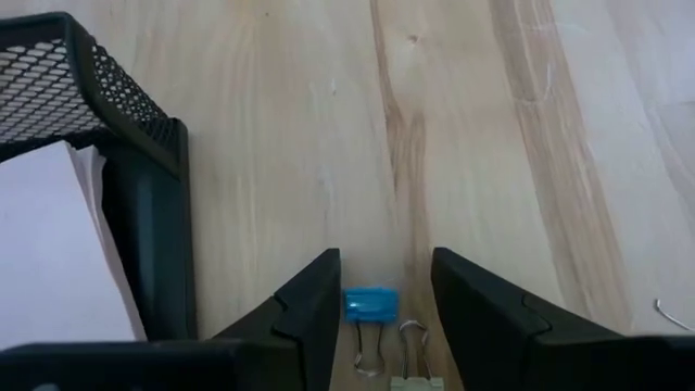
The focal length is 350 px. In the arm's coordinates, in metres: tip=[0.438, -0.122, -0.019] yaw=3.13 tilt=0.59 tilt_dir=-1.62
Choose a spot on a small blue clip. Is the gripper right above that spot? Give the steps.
Small blue clip: pixel (370, 302)
Spot straight below the gripper: (381, 261)
Offset right in the picture ≈ -0.005 m
Offset up in the picture ≈ -0.013 m
Picture right, in the arm's axes = (cos(yaw), sin(yaw)) = (cos(3.13), sin(3.13)) = (-1.000, 0.012)
Picture up, in the arm's axes = (-sin(yaw), cos(yaw)) = (-0.012, -1.000)
Move = offset right × picture right + offset up × picture up = -0.005 × (-1.000, 0.012) + (-0.013) × (-0.012, -1.000) = (0.005, 0.013) m
Goal = tip + move = (0.438, -0.122) + (0.005, 0.013) = (0.443, -0.109) m
Distance to move = √(0.005² + 0.013²) = 0.014 m
Lined up (within 0.02 m)? 0.014 < 0.02, so yes
